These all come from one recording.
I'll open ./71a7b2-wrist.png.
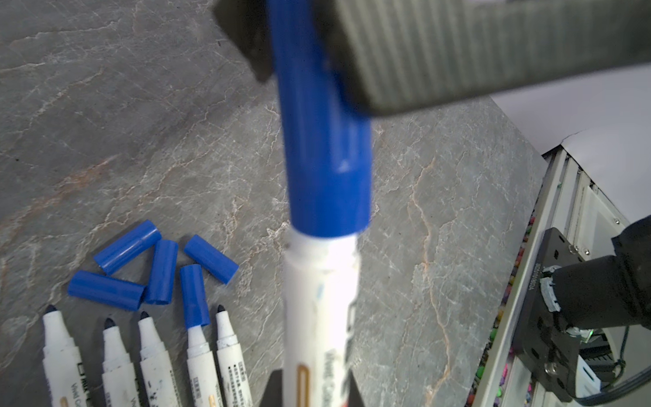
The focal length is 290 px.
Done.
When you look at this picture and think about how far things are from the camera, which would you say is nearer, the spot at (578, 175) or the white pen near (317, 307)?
Closer: the white pen near (317, 307)
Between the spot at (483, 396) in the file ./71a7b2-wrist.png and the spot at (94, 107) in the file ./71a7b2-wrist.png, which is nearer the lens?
The nearer one is the spot at (94, 107) in the file ./71a7b2-wrist.png.
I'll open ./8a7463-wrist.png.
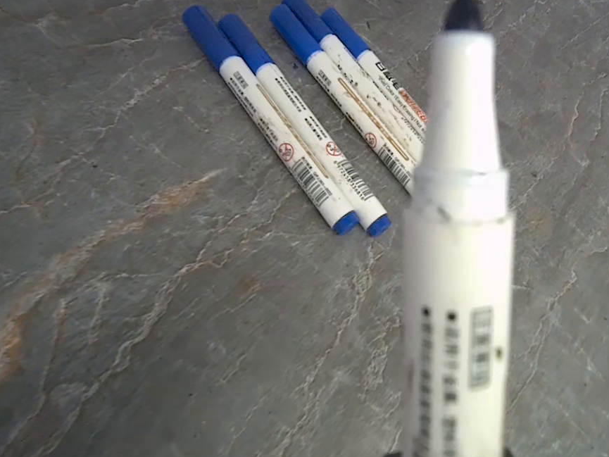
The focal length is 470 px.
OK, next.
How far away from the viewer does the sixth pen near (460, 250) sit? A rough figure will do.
The depth is 5 cm.
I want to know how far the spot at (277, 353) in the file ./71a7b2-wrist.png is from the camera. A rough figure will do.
18 cm.
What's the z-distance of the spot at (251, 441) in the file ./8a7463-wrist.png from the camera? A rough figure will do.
Estimated at 20 cm.
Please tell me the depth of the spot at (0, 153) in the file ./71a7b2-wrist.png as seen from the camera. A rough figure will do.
Approximately 16 cm.
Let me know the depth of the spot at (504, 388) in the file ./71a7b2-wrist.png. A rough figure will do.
Close to 27 cm.
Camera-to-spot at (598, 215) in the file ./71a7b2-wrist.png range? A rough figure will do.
I'd estimate 50 cm.
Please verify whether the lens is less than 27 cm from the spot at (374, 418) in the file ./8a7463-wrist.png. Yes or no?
Yes.
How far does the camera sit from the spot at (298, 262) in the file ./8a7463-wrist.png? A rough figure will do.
It's about 24 cm away.
